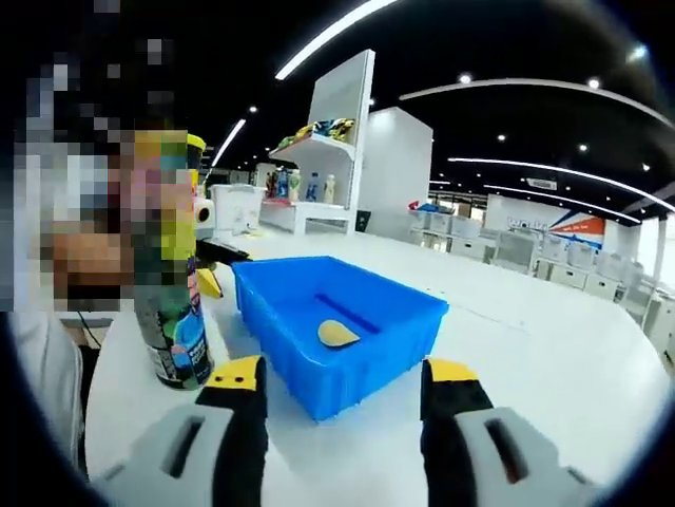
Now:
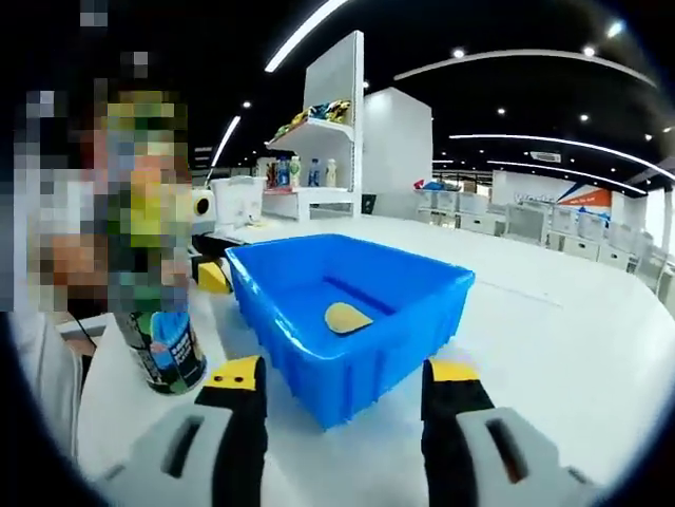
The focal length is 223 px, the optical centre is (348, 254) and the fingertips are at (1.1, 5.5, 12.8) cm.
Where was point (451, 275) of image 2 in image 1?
[428, 304]
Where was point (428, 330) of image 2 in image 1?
[406, 349]
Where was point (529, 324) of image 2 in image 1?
[500, 350]
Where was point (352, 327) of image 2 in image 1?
[342, 342]
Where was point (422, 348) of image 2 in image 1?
[400, 363]
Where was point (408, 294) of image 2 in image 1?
[391, 317]
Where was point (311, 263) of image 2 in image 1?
[307, 282]
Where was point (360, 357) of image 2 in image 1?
[348, 368]
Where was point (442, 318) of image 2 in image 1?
[418, 340]
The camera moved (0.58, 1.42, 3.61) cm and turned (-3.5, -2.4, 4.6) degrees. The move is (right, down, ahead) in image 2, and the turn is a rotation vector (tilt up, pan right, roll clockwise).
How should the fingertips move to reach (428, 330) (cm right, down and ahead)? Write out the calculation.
Same point in image 1: (406, 349)
Lens distortion: small
Without the rotation = (406, 349) rotated by (3.5, 2.4, -4.6) degrees = (421, 329)
Shift in x = 421 - 428 = -7 px, too small to triangulate
Estimated depth ≈ 14.1 cm
Right of the camera ≈ 5.5 cm
Down from the camera ≈ 5.2 cm
From the fingertips = (right, down, depth) - fingertips = (5.5, 5.2, 14.1) - (1.1, 5.5, 12.8) = (4.4, -0.3, 1.3) cm
Between the fingers? maybe
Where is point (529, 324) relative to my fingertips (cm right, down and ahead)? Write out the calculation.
Same point in image 1: (500, 350)
Lens distortion: too large to triangulate
Estimated depth ≈ 20.1 cm
Right of the camera ≈ 22.8 cm
Down from the camera ≈ 8.9 cm
From the fingertips = (right, down, depth) - fingertips = (22.8, 8.9, 20.1) - (1.1, 5.5, 12.8) = (21.7, 3.4, 7.3) cm
Between the fingers? no
